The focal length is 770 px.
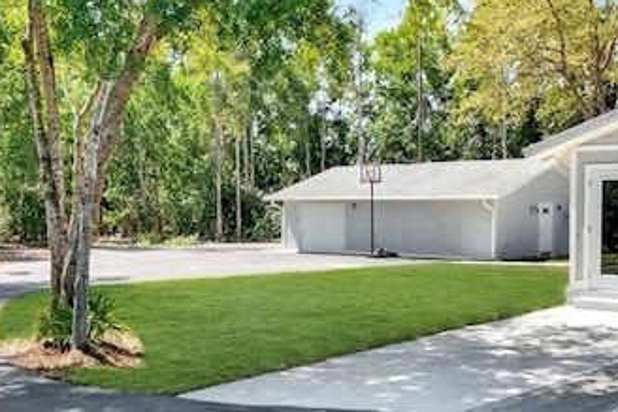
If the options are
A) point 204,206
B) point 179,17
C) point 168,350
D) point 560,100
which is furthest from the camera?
point 204,206

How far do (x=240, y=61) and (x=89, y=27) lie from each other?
12.1ft

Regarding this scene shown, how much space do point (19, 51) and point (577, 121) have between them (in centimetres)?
2636

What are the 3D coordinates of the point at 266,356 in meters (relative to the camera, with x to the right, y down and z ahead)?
(-0.45, 1.64, 8.42)

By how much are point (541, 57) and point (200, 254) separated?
47.1 feet

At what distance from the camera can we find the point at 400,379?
7.33m

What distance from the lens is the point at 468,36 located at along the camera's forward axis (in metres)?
20.2

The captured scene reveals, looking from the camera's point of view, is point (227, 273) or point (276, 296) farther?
point (227, 273)

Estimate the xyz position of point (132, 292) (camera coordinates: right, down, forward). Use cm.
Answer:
(-342, 168, 1516)

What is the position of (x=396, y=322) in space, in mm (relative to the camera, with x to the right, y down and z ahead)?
(1237, 1636, 10769)

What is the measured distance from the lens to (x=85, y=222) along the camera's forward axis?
27.3ft

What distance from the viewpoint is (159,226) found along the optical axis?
41.2m

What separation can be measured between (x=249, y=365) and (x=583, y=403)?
3336 mm

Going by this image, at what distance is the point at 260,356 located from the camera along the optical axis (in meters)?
8.42

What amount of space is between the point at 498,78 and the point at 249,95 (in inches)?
776

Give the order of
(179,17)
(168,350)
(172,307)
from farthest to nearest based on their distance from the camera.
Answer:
(172,307)
(168,350)
(179,17)

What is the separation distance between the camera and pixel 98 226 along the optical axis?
4239 centimetres

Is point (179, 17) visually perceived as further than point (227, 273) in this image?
No

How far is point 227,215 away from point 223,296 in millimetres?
26918

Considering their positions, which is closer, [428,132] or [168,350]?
[168,350]

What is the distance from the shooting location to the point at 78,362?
26.5 feet

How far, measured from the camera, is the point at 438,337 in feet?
31.8

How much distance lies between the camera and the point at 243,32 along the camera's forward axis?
792 cm
